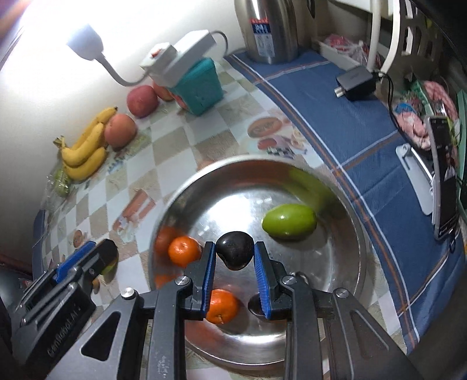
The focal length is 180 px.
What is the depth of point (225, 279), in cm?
19.3
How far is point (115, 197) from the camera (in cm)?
28.3
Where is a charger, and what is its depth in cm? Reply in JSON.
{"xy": [355, 82], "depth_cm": 19.4}
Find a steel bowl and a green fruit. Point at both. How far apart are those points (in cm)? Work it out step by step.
Steel bowl: at (204, 178), depth ~ 21.1 cm
Green fruit: at (289, 221), depth ~ 16.6 cm
Difference across the image ~ 10.0 cm
Depth difference = 21.1 - 16.6 = 4.5 cm
Straight-line distance = sqrt(difference across the image**2 + depth difference**2) = sqrt(10.0**2 + 4.5**2) = 11.0 cm
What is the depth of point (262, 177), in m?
0.208
